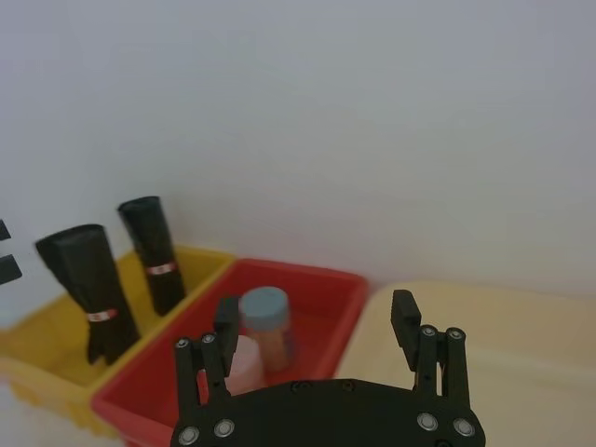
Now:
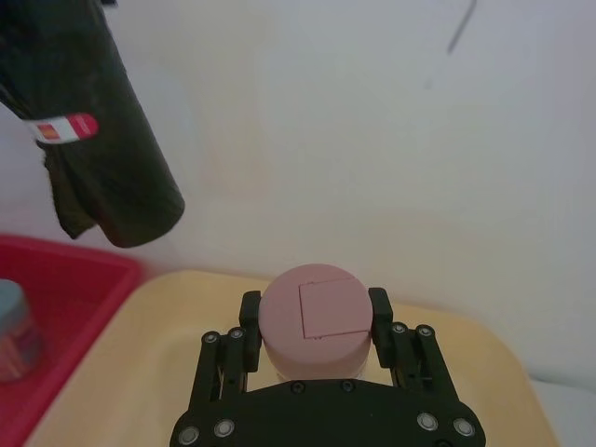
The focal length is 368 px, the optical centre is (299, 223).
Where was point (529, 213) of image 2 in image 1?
out of view
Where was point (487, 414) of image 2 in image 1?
out of view
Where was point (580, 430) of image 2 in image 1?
out of view
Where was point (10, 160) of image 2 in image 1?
[268, 198]
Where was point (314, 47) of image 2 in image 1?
[540, 55]
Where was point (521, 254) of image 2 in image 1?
out of view
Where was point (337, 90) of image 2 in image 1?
[567, 89]
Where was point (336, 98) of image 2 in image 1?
[566, 96]
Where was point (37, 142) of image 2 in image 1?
moved
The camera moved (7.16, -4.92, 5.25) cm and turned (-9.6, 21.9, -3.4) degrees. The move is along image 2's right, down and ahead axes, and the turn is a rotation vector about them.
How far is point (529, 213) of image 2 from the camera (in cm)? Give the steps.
Same point in image 1: out of view, so can't triangulate
Estimated depth ≈ 30.2 cm
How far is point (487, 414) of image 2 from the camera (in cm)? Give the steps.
Same point in image 1: out of view, so can't triangulate
Estimated depth ≈ 31.7 cm
